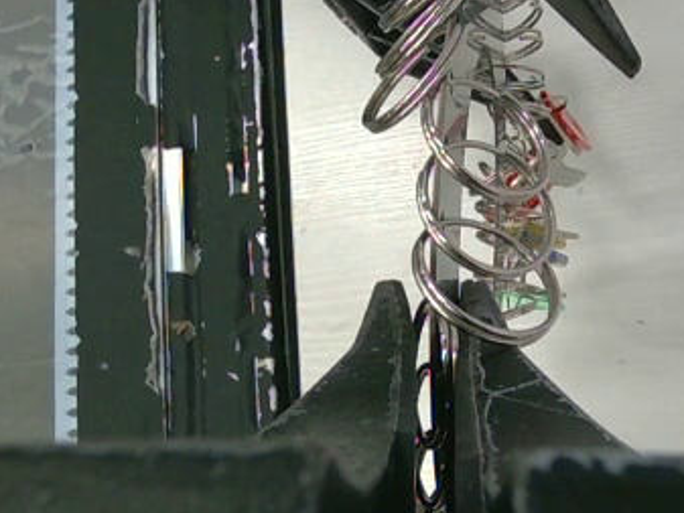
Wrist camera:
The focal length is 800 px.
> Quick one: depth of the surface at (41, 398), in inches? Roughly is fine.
Depth: 18 in.
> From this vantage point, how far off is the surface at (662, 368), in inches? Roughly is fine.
The camera is 14 in from the surface at (662, 368).
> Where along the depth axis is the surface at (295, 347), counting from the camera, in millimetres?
It's 423 mm away.
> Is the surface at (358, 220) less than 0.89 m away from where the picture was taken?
Yep
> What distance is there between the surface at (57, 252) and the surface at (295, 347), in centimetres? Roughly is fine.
~15 cm
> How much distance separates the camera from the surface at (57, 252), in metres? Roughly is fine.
Roughly 0.47 m from the viewpoint.
